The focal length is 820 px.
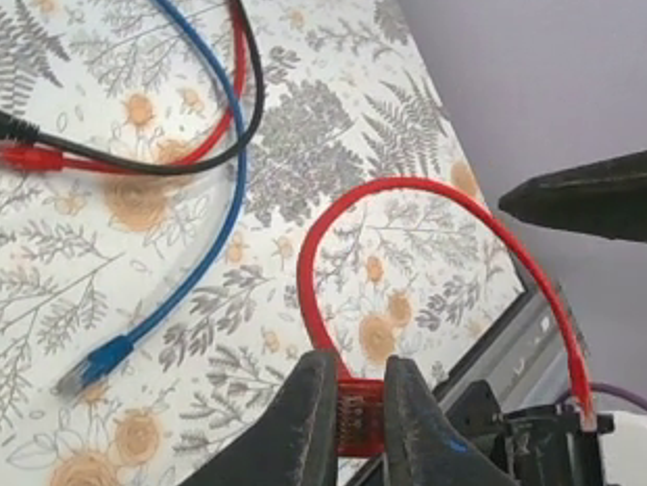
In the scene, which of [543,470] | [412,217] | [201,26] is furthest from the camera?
[412,217]

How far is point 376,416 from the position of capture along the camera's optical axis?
0.137 meters

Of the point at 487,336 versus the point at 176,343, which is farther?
the point at 487,336

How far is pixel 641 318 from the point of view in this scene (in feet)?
2.632

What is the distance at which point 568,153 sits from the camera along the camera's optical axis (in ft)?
2.524

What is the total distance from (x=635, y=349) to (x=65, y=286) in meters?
0.598

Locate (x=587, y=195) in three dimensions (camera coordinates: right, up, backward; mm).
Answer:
(53, 10, -161)

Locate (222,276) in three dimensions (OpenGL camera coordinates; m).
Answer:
(-0.064, -0.022, -0.525)

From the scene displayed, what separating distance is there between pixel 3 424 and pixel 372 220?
1.097 feet

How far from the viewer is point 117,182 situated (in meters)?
0.486

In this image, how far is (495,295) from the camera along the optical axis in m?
0.757

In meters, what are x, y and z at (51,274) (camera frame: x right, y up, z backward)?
(-0.143, -0.017, -0.440)

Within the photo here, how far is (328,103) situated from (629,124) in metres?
0.283

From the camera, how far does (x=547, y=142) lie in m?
0.776

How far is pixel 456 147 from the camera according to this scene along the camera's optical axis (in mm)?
774

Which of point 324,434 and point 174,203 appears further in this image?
point 174,203

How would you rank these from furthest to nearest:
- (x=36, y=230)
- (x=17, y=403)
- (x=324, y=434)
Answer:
1. (x=36, y=230)
2. (x=17, y=403)
3. (x=324, y=434)

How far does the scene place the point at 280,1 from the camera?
639 mm

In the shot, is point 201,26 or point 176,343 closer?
point 176,343

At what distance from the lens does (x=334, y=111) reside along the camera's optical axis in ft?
2.140

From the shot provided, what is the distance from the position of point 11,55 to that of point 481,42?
0.457 m

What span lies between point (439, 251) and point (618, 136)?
0.659 ft

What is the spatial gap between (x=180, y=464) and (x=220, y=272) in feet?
0.404
